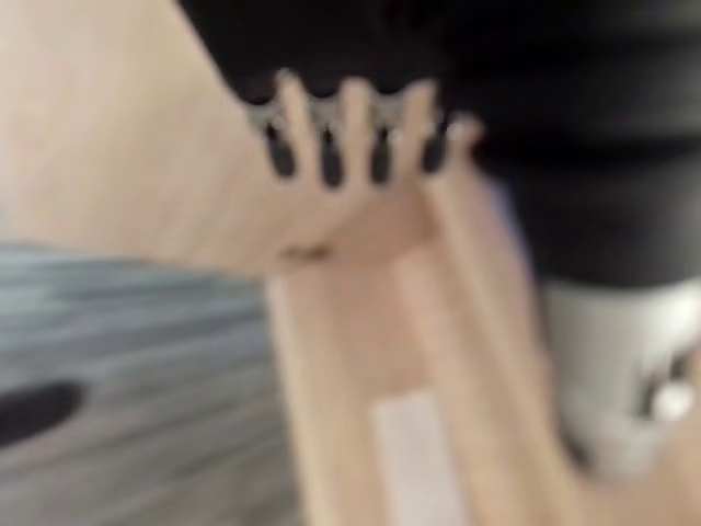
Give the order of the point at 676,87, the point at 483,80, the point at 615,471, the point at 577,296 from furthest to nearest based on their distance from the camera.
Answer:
the point at 615,471 → the point at 577,296 → the point at 483,80 → the point at 676,87

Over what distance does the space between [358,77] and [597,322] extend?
101 mm

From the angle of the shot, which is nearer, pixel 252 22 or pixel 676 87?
pixel 676 87

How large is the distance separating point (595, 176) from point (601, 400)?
0.116 m

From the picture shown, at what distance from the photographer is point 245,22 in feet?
0.262

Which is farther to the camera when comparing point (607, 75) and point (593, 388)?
point (593, 388)

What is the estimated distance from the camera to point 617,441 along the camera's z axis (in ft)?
0.546

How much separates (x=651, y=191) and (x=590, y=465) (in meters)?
0.184

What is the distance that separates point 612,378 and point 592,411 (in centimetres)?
3.0

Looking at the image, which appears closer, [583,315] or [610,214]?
[610,214]

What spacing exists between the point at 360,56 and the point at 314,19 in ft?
0.057

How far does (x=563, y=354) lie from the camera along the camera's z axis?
137 mm

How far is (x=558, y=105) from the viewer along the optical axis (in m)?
0.071

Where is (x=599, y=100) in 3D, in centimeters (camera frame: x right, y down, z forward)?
(4.7, -3.6, 6.7)

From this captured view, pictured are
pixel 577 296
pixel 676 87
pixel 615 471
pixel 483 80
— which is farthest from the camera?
pixel 615 471

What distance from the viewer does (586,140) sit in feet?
0.239

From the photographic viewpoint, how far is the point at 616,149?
0.228 ft

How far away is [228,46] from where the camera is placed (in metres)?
0.093

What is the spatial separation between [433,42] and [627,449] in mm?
203

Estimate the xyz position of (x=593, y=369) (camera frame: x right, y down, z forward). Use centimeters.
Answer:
(9.1, 3.4, 13.4)

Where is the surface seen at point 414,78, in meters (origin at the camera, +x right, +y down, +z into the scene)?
(0.015, -0.053, 0.090)

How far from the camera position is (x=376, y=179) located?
0.566ft

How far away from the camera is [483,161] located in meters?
0.092
